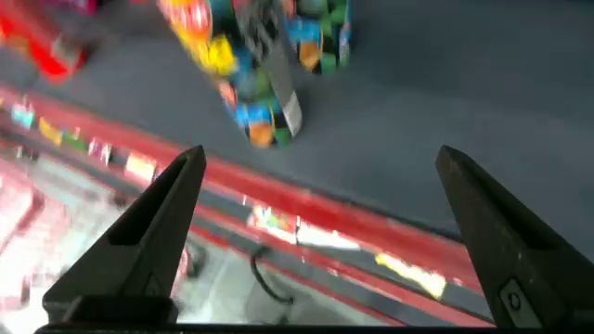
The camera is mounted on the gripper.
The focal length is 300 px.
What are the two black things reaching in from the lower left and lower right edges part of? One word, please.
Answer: gripper
How much larger is the depth of the spot at <163, 119> than that of the spot at <583, 193> (inches)?
Answer: 5.1
what depth is the spot at <560, 39> at
Answer in inches.
Answer: 11.9
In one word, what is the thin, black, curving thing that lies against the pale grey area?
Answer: cable
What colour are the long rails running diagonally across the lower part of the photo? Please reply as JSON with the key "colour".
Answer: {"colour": "red"}
What's the camera depth reading for the spot located at <269, 75> (inches)?
Answer: 9.0
What's the distance to the spot at <339, 103> from the camera position (inches)?
Answer: 12.4
